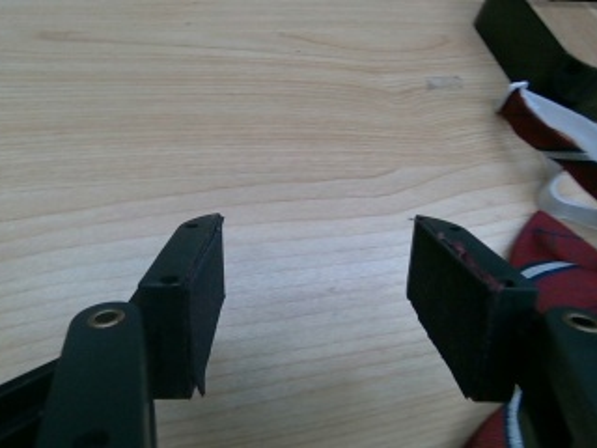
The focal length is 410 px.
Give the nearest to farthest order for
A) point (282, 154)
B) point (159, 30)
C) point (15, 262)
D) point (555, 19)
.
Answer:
point (15, 262), point (282, 154), point (159, 30), point (555, 19)

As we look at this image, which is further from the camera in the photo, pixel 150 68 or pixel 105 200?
pixel 150 68

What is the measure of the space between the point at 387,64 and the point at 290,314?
0.148 meters

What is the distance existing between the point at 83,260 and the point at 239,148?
7.4cm

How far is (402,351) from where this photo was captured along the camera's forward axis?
13.3cm

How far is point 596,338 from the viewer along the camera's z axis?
2.46 inches

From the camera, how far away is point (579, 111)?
20.5 cm

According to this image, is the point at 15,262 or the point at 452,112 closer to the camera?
the point at 15,262

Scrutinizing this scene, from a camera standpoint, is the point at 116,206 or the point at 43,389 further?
the point at 116,206

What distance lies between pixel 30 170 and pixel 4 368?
0.073 meters

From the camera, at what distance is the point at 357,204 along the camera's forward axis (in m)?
0.163

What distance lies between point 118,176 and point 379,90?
12.9 cm

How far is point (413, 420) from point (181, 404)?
69 millimetres

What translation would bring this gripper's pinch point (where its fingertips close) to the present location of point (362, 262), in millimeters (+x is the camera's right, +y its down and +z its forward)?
(19, 6, 35)

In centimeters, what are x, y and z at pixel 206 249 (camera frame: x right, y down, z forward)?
(-2.0, 0.5, 8.6)

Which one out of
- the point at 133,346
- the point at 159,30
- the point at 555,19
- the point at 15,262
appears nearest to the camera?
the point at 133,346

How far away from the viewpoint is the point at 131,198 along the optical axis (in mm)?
147

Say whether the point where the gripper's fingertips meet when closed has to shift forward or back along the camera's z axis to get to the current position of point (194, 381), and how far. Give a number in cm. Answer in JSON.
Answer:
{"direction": "back", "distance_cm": 3.7}

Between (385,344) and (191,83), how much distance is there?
0.458 feet

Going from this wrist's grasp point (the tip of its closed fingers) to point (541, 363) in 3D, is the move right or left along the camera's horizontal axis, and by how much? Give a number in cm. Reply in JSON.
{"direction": "right", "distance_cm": 3.5}

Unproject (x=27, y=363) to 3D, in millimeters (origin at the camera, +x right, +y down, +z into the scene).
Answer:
(-78, 40, 112)

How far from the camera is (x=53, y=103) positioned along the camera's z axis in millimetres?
165

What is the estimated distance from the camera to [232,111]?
0.179m

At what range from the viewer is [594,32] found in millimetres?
248

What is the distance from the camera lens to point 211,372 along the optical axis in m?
0.120

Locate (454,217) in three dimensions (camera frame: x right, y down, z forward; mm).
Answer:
(63, -3, 167)

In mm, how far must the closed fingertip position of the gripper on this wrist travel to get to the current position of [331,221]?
44
